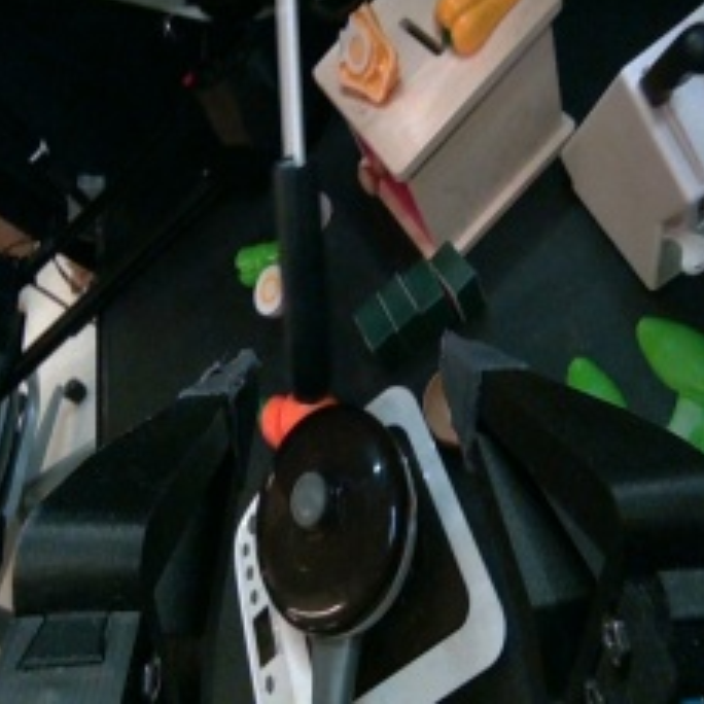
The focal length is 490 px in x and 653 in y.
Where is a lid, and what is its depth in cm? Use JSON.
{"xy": [338, 511], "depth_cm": 30.7}
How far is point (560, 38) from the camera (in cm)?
48.1
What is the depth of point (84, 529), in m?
0.072
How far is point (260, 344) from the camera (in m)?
0.505
